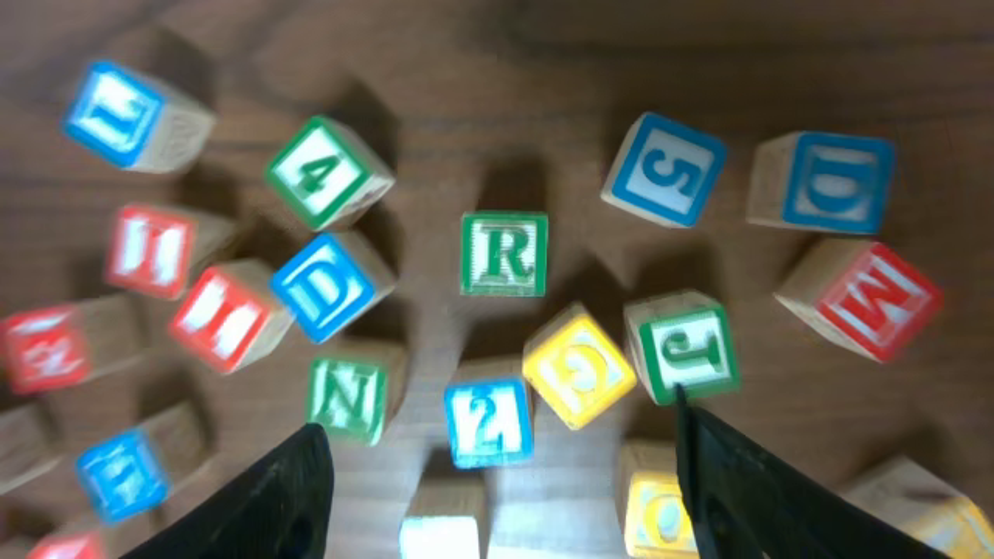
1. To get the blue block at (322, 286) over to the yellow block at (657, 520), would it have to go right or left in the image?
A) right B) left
A)
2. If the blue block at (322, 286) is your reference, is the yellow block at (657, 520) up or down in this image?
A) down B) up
A)
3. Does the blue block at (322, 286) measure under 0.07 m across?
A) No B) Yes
B)
